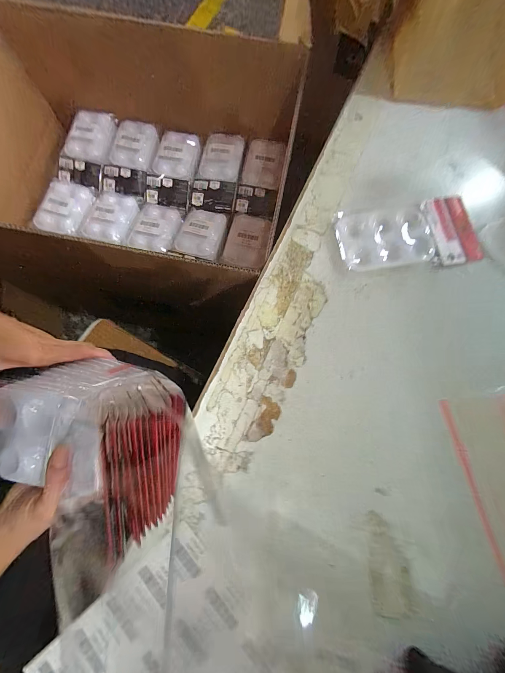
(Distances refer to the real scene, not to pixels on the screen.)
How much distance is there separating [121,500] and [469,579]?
0.371m

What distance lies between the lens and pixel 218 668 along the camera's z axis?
263 millimetres

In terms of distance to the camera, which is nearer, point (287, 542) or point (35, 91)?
point (287, 542)

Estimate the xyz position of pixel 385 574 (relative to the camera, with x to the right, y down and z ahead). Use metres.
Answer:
(0.141, 0.253, 0.286)

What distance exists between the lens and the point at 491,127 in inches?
16.00

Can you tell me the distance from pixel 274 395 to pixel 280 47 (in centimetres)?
61.1

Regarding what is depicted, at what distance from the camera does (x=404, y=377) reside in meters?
0.335

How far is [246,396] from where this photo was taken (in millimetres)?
327

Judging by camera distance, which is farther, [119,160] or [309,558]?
[119,160]

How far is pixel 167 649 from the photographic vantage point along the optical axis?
0.875 feet

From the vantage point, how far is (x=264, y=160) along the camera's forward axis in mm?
611

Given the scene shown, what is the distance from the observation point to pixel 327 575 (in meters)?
0.287

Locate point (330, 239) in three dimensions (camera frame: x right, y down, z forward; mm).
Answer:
(109, -136, 374)

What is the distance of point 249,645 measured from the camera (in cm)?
26.8

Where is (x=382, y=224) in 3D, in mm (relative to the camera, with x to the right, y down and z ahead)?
(178, -153, 368)

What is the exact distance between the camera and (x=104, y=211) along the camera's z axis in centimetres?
57.2

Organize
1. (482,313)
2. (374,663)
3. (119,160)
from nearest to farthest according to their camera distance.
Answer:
(374,663) → (482,313) → (119,160)

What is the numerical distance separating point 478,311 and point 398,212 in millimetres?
170

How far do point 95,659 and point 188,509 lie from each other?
155 mm

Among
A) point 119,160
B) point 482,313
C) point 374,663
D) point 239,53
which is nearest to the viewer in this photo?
point 374,663

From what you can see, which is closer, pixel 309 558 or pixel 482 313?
pixel 309 558

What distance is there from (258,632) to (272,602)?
0.094ft

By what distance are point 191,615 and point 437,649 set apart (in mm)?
248
